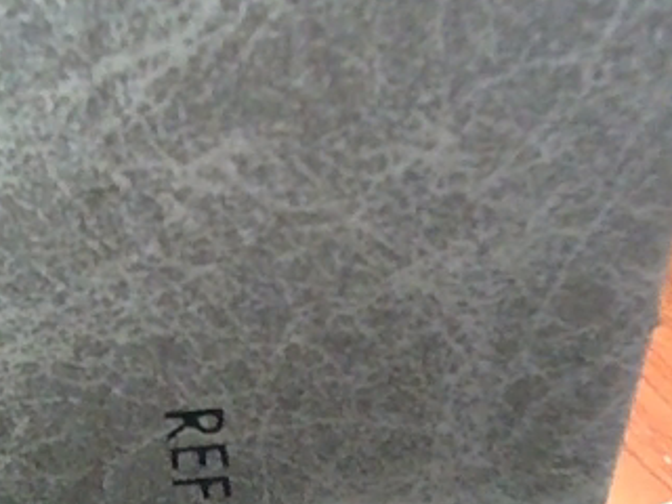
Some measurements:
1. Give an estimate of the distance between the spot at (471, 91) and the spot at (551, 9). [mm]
7 millimetres
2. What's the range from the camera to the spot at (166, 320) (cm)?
5.9 centimetres
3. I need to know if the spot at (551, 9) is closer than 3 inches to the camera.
yep
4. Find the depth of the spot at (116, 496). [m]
0.065 metres
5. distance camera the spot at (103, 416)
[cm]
6.2 centimetres
